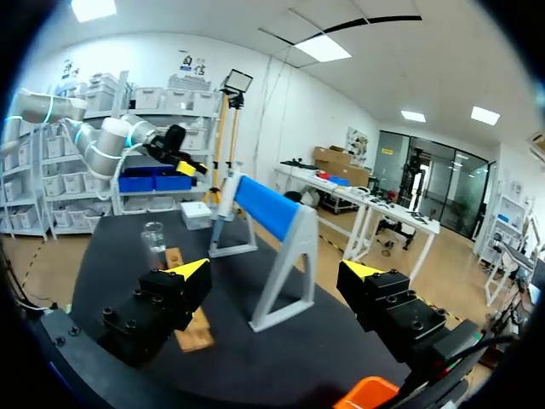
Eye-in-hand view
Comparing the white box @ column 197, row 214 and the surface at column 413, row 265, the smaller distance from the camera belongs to the white box @ column 197, row 214.
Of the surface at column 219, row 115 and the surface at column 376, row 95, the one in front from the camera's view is the surface at column 219, row 115.
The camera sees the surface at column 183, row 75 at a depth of 171 centimetres.
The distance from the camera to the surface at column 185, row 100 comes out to 150 centimetres.
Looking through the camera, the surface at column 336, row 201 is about 325 centimetres away.
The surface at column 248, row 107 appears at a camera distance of 241 centimetres.
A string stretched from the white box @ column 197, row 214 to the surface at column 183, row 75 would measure 219 centimetres.
